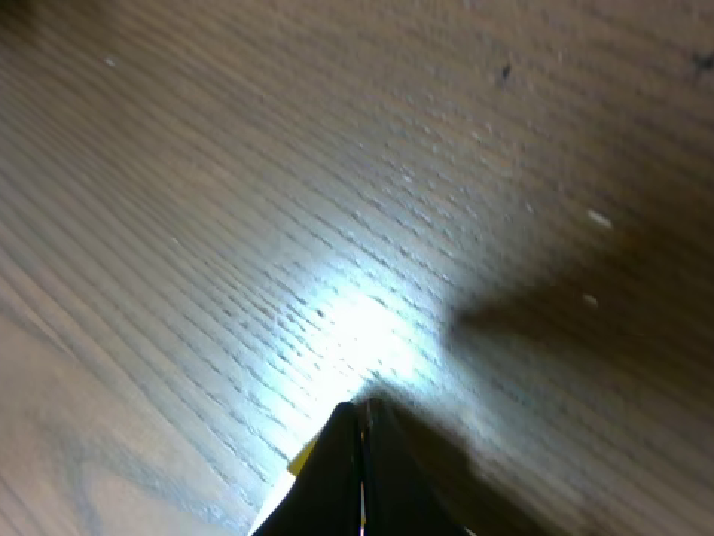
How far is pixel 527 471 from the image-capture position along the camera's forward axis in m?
0.118

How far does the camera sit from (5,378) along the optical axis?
185mm

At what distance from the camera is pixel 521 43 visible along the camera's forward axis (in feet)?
0.347

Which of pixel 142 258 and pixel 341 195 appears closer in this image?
pixel 341 195

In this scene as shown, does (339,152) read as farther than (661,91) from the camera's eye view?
Yes

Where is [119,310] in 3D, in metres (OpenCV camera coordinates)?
(-0.078, 0.014, 0.159)

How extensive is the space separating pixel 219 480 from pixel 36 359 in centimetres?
8.6

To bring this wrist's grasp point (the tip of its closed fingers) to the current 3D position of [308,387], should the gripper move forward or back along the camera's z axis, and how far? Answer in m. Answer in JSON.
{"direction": "forward", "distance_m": 0.042}

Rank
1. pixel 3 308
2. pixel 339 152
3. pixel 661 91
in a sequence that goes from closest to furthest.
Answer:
pixel 661 91
pixel 339 152
pixel 3 308

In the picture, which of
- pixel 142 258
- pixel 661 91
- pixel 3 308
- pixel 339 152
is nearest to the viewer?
pixel 661 91

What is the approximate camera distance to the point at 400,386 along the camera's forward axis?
12.6cm

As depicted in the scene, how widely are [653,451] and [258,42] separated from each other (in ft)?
0.456

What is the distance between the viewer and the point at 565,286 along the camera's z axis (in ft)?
0.358

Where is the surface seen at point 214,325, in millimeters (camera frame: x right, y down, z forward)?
(-43, 17, 145)

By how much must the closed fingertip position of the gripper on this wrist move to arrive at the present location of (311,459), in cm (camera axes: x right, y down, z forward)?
(-0.6, -0.6, -2.3)

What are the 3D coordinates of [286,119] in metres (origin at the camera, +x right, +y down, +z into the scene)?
(-0.019, -0.039, 0.128)

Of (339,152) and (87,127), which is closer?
(339,152)

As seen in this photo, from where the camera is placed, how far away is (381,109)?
0.390 ft

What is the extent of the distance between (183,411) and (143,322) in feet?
0.104

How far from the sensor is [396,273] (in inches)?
4.83

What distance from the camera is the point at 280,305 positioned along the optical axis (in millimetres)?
136

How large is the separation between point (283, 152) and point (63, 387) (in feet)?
0.402

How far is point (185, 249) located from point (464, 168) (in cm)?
8.5

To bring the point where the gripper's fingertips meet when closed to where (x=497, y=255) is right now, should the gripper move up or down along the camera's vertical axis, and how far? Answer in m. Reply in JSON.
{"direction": "up", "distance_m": 0.037}

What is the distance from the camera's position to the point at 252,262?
138 millimetres

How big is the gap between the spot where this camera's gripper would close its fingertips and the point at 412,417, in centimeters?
3.6
